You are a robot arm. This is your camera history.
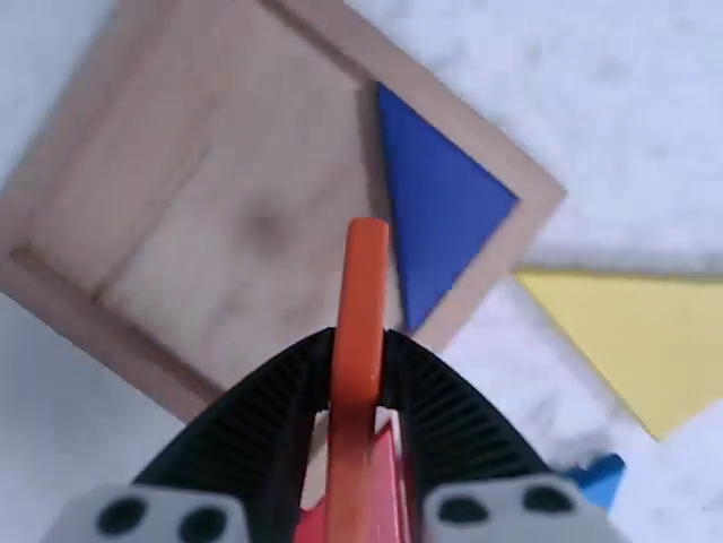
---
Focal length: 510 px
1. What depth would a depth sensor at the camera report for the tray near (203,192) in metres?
0.149 meters.
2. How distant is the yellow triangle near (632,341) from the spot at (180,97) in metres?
0.150 meters.
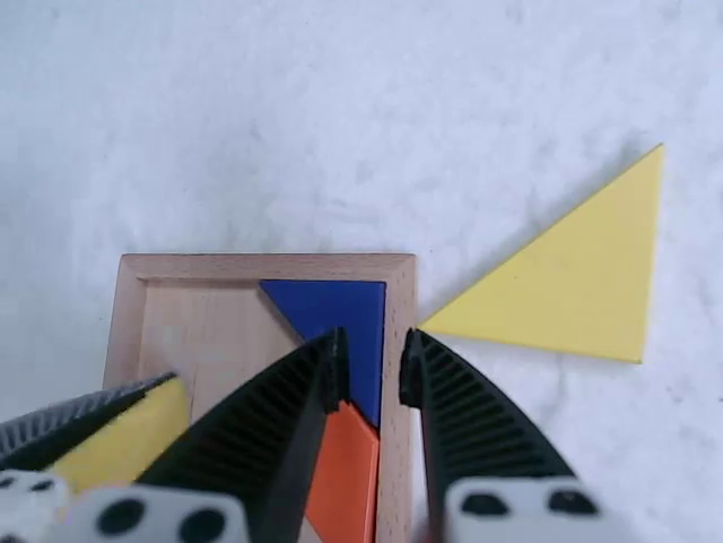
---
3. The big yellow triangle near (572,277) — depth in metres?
0.164 meters.
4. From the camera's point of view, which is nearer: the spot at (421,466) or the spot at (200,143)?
The spot at (421,466).
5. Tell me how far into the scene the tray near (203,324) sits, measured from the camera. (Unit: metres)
0.199 meters.
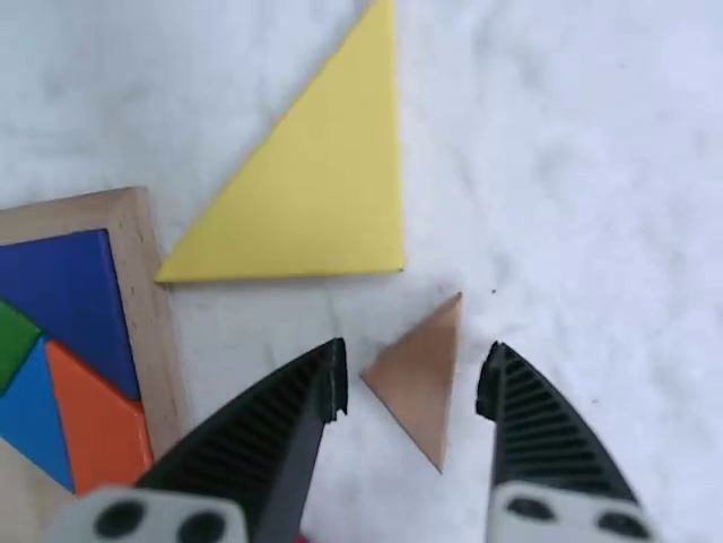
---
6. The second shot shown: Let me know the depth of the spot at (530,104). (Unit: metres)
0.182 meters.
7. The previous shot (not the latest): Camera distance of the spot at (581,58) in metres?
0.180 meters.
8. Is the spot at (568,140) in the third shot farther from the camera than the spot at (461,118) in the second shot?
No.
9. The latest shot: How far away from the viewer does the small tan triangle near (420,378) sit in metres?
0.133 meters.
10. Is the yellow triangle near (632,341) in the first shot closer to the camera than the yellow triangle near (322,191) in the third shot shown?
No.
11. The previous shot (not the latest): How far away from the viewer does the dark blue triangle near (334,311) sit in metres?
0.181 meters.
